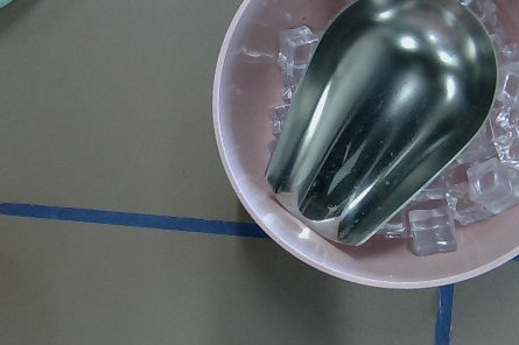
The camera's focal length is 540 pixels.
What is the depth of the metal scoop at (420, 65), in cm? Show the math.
Physical size: about 9.5 cm
Endpoints: (333, 22), (493, 102)
Apparent size = sqrt((493 - 333)^2 + (102 - 22)^2) = 179 px
Distance = focal length * physical size / apparent size = 540 * 9.5 / 179 = 28.7 cm
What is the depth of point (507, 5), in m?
0.320
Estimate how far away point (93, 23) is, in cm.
42.1
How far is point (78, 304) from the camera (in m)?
0.408
